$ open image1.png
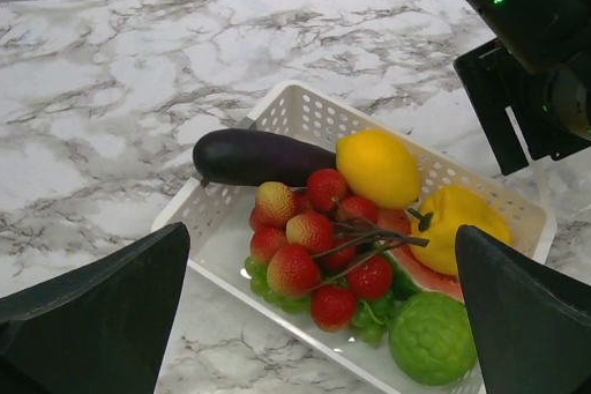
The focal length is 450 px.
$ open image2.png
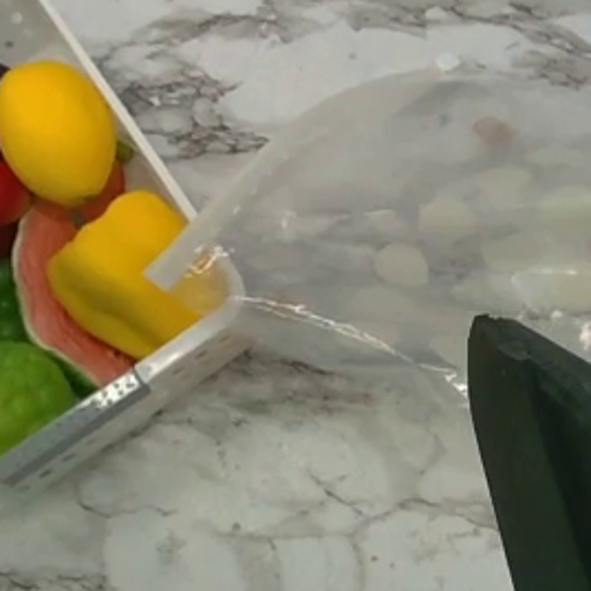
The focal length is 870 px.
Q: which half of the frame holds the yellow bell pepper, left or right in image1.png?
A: right
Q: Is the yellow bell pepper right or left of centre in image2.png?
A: left
